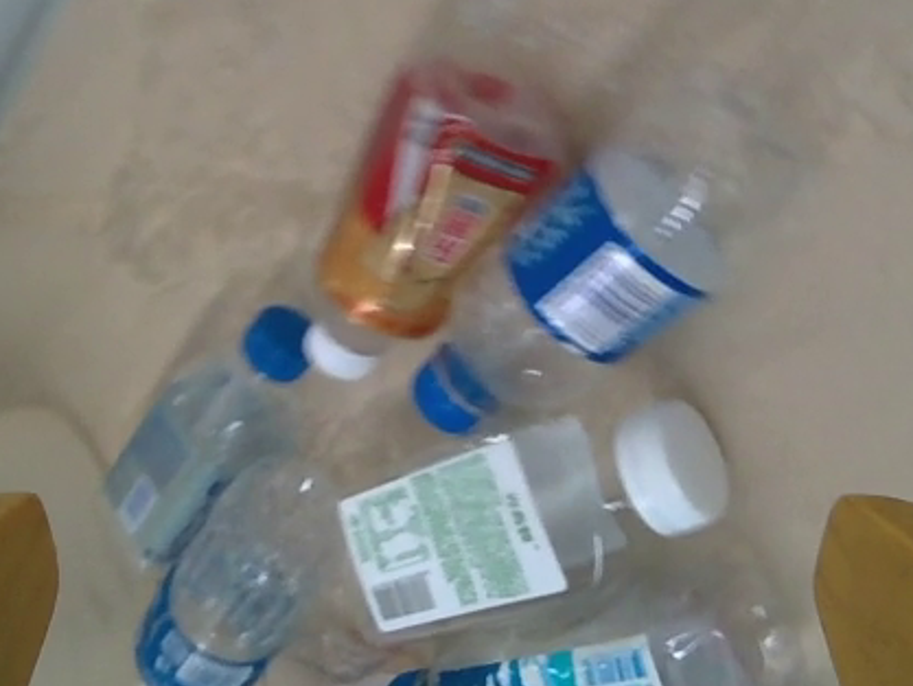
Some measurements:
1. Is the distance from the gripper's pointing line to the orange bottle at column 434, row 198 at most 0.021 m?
no
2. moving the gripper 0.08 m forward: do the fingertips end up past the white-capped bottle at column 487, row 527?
no
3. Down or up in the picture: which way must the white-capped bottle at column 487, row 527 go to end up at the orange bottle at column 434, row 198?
up
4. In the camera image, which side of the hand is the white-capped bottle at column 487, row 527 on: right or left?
right
